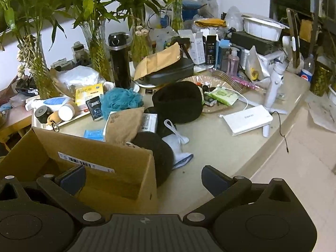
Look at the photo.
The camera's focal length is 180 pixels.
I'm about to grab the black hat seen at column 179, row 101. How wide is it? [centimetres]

14.3 cm

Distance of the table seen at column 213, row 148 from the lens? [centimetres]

44.2 cm from the camera.

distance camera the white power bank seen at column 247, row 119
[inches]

The depth is 18.5 in.

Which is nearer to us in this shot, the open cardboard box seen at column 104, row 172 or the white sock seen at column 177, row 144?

It looks like the open cardboard box is nearer.

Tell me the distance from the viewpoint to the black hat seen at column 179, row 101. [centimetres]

Around 46.4 cm.

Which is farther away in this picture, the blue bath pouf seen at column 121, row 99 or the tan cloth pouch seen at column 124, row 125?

Probably the blue bath pouf.

